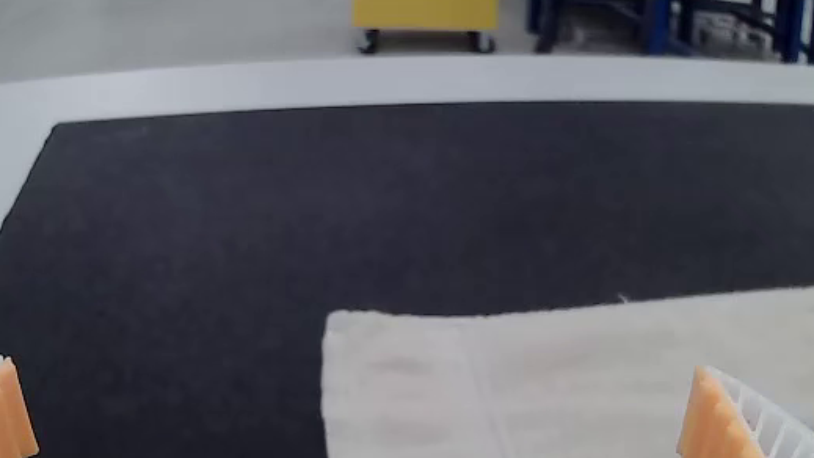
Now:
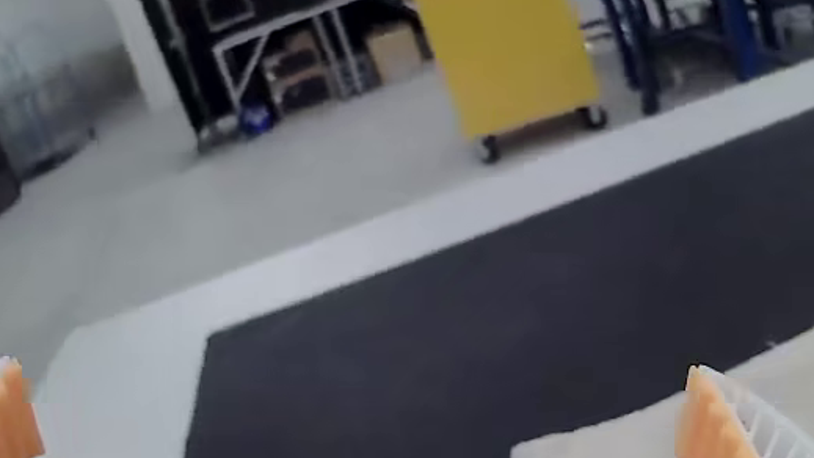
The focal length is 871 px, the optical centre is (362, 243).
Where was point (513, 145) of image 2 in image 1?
[394, 43]
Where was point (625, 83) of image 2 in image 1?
[524, 25]
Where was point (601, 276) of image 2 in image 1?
[460, 178]
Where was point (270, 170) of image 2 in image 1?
[155, 0]
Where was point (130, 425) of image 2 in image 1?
out of view
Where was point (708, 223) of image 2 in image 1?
[582, 164]
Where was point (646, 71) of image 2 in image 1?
[550, 21]
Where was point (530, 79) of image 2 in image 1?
out of view
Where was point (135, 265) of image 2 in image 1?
[1, 56]
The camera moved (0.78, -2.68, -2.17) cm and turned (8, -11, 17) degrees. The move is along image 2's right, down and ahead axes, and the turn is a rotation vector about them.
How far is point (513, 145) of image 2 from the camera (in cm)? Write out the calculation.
Match in image 1: (394, 43)
Lens distortion: small
Corrected for the turn = (394, 43) rotated by (-8, 11, -17) degrees = (517, 139)
Shift in y = 139 - 145 = -6 px, too small to triangulate
Depth ~ 415.9 cm
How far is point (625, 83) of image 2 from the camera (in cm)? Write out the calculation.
Match in image 1: (524, 25)
Lens distortion: too large to triangulate
Depth ~ 449.0 cm
